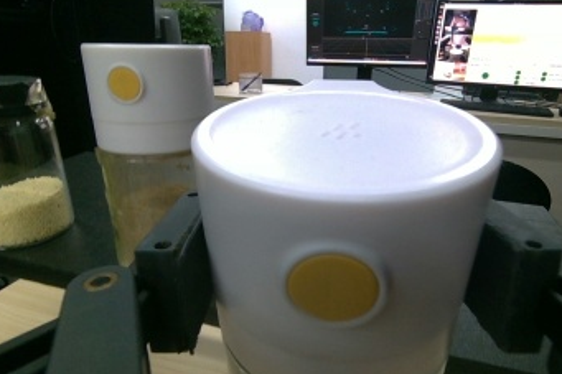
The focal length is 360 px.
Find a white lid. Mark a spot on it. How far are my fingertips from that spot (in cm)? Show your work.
Where the fingertips would meet: at (327, 205), depth: about 11.2 cm
White lid: at (147, 79), depth: about 15.3 cm
Ahead = object depth - fingertip depth = 15.3 - 11.2 = 4.1 cm
Right of the fingertips: about -7.4 cm
Down from the fingertips: about -5.2 cm
Distance = sqrt(ahead^2 + right^2 + down^2) = sqrt(4.1^2 + (-7.4)^2 + (-5.2)^2) = 9.9 cm
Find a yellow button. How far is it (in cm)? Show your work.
Position in the image: (332, 284)
Edge pixels: (287, 287), (378, 287)
Apparent size = 378 - 287 = 91 px
Real size: about 1.5 cm
Depth = focal length * real size / apparent size = 360 * 1.5 / 91 = 5.9 cm
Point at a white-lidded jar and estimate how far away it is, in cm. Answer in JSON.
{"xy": [346, 168], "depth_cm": 6.0}
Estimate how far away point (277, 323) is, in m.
0.066
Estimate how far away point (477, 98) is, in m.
1.677
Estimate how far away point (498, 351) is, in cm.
16.5
